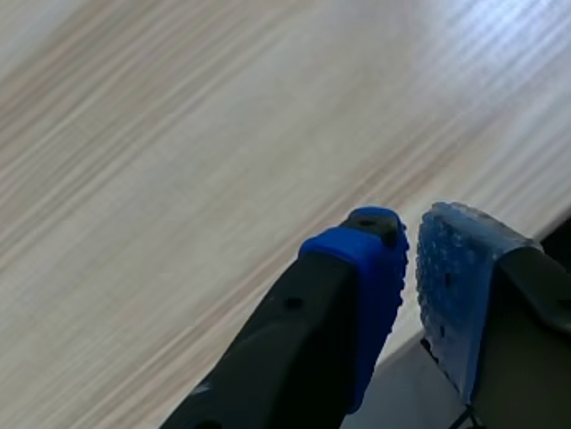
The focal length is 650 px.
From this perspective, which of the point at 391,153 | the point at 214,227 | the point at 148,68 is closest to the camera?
the point at 391,153

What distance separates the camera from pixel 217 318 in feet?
0.79

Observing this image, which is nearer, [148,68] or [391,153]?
[391,153]

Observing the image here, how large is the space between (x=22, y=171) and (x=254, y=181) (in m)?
0.11

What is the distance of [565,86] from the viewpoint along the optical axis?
20.7cm

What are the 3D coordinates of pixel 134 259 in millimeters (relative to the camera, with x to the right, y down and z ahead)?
(-57, 17, 258)

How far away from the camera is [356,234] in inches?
4.22

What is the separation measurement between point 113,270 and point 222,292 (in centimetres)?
4.8

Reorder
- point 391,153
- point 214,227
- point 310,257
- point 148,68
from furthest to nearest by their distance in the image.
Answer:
point 148,68, point 214,227, point 391,153, point 310,257

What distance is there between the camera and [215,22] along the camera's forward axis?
0.878 feet

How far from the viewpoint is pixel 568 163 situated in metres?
0.20

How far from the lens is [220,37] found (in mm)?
265

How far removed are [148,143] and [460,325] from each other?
0.19 m

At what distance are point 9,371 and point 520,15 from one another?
23.7 centimetres

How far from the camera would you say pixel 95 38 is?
29.0 centimetres

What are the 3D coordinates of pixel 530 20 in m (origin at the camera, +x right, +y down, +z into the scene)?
(0.085, -0.067, 0.216)

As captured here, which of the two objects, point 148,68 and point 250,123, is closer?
point 250,123

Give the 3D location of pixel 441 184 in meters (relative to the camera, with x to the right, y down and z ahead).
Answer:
(0.053, -0.010, 0.217)

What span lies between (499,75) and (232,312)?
0.13 meters

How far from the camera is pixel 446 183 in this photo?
0.22 m

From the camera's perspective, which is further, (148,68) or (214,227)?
(148,68)

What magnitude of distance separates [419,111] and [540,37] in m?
0.05

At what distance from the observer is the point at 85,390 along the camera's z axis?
25.4cm
